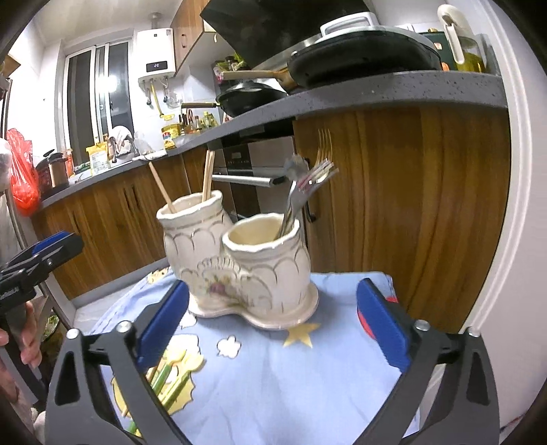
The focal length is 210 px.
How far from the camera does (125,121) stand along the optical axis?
1416 mm

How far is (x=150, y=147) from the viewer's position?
58.66 inches

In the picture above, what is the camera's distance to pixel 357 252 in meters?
0.424

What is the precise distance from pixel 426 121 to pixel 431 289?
288mm

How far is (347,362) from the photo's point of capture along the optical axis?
0.168m

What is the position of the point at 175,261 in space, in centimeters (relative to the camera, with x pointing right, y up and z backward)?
(-10.6, -4.1, -21.5)

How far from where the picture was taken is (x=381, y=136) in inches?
11.35

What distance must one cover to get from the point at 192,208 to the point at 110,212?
1249 mm

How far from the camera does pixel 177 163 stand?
124.7 centimetres

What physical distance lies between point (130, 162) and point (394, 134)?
1319mm

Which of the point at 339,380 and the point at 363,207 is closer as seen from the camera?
the point at 339,380

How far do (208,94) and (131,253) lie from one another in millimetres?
1398

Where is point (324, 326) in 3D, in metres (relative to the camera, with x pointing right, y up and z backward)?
(0.062, -0.117, -0.217)

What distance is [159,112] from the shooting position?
1461 mm

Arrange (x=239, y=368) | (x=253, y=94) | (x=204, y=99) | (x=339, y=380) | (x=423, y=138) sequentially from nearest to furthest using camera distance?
(x=339, y=380) → (x=239, y=368) → (x=423, y=138) → (x=253, y=94) → (x=204, y=99)

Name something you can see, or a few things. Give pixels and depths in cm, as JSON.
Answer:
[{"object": "cloth", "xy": [274, 376], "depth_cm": 17.0}, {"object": "holder", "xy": [239, 260], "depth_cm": 19.3}]

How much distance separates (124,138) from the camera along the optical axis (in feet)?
4.043

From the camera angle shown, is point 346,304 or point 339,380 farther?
point 346,304
